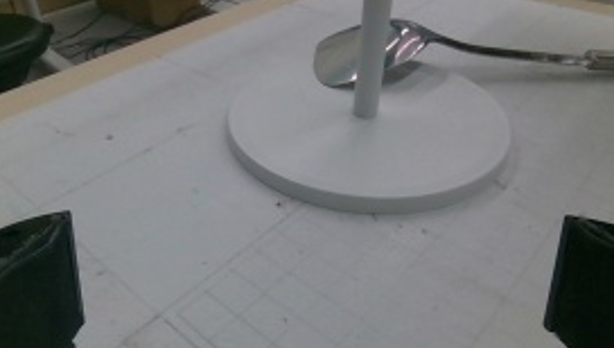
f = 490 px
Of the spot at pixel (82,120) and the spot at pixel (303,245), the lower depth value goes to the spot at pixel (303,245).
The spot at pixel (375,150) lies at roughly three hundred forty-five millimetres from the camera.
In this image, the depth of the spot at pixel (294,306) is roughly two hundred forty-eight millimetres.
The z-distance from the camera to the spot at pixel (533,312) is two hundred fifty-one millimetres.
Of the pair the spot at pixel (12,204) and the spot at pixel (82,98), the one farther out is the spot at pixel (82,98).
